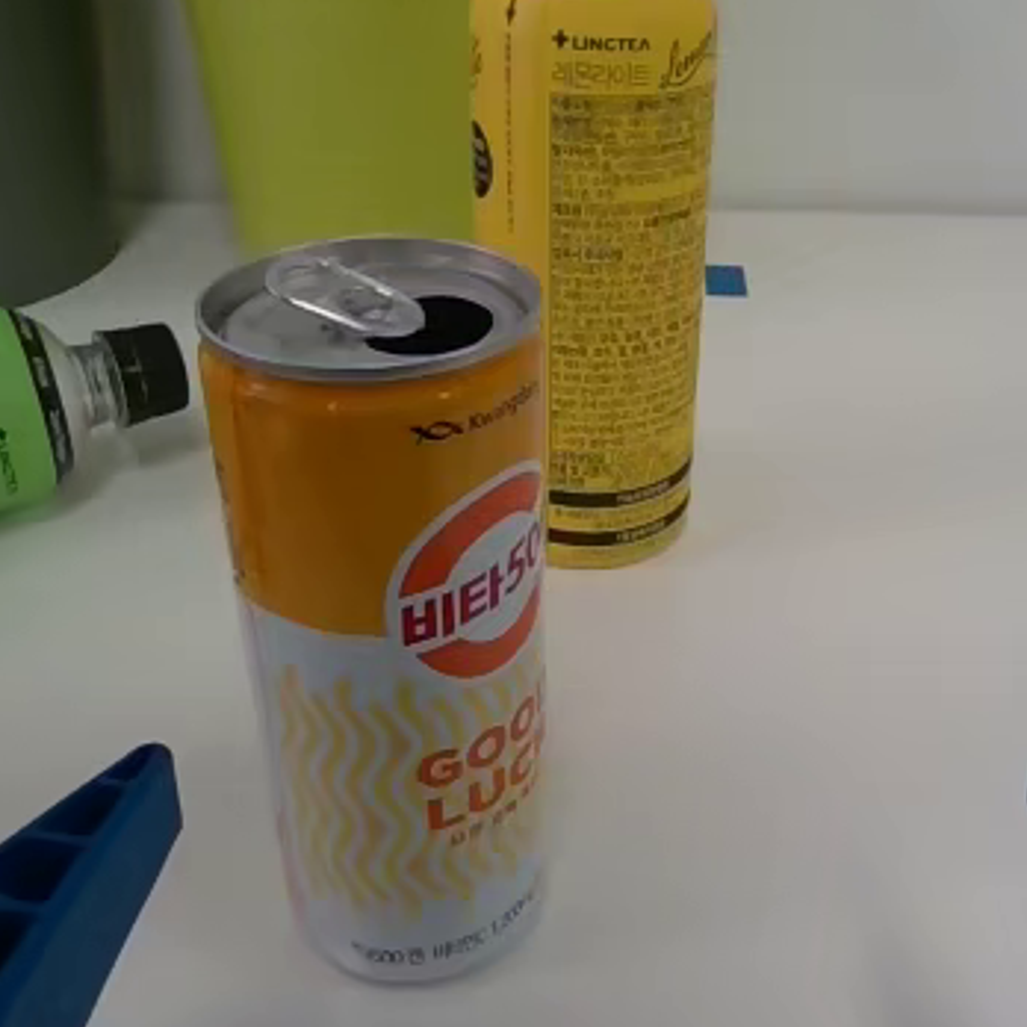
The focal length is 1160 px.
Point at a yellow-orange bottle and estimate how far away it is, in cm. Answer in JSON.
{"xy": [591, 178], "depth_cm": 28.1}
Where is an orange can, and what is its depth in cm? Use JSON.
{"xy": [399, 615], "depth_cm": 17.5}
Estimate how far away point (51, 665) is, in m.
0.300
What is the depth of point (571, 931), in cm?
23.5
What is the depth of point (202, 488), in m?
0.375
